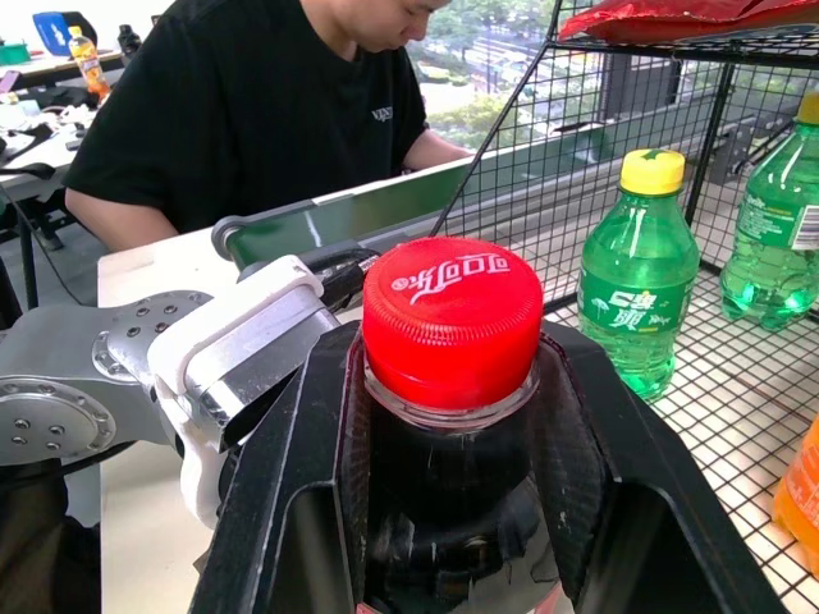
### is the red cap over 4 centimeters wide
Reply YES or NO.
NO

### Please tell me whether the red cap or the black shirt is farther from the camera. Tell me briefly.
The black shirt is farther.

